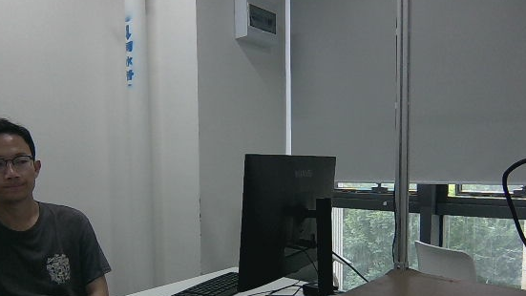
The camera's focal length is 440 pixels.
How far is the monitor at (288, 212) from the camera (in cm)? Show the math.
True size: about 31.4 cm
Endpoints: (285, 275), (291, 155)
Apparent size = sqrt((291 - 285)^2 + (275 - 155)^2) = 120 px
Distance from the camera = focal length * true size / apparent size = 440 * 31.4 / 120 = 115.1 cm
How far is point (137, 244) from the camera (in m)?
2.550
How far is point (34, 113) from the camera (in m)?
2.262
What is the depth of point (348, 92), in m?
2.593
